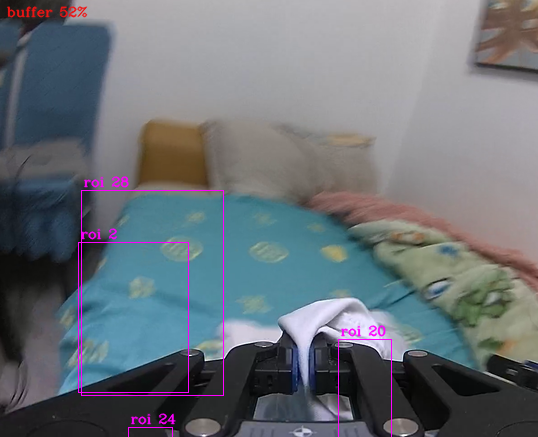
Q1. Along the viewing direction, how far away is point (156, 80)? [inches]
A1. 44.5

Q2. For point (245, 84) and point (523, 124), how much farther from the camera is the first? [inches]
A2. 13.8

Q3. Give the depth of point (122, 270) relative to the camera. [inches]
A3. 21.6

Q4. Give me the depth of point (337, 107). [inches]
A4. 52.5

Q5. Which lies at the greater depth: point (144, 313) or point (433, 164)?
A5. point (433, 164)

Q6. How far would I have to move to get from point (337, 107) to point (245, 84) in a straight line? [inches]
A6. 15.5

